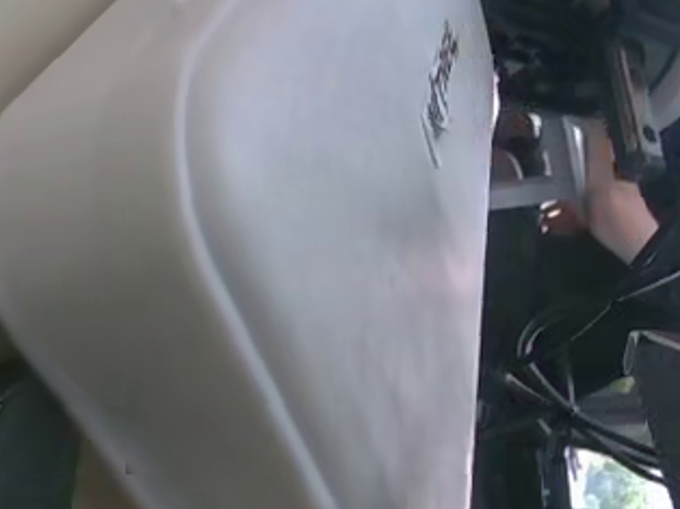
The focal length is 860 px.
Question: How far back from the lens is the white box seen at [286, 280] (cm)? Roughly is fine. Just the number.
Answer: 7

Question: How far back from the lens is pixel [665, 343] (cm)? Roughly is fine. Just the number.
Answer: 10

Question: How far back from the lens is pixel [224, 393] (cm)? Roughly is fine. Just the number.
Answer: 7

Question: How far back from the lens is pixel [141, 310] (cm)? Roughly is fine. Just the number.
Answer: 7

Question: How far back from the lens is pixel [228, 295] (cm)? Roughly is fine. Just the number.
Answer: 7

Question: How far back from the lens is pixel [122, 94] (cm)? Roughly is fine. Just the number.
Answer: 7

